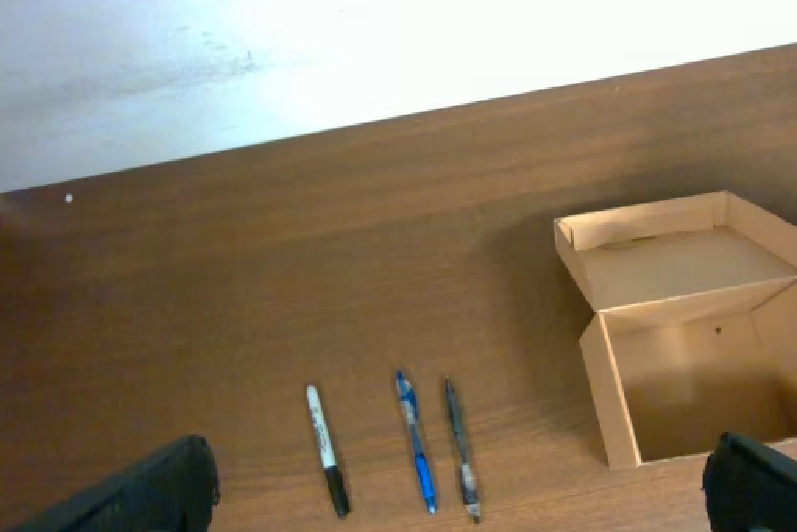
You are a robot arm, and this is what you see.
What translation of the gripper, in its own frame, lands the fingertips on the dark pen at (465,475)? The TCP reaches the dark pen at (465,475) after a tool-frame translation of 5 mm left, 320 mm down and 295 mm forward.
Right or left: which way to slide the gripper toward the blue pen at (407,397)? To bring the tool in line with the blue pen at (407,397), nudge it left.
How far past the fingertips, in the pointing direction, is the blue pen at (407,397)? In the pointing direction, the distance still to close between the jaws and the blue pen at (407,397) is 353 mm.
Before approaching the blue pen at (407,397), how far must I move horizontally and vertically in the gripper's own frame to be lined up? Aligning the claw with the blue pen at (407,397) in the end effector's frame takes 66 mm left and 269 mm down.
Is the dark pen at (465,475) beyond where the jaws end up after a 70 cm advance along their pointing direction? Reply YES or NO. NO.
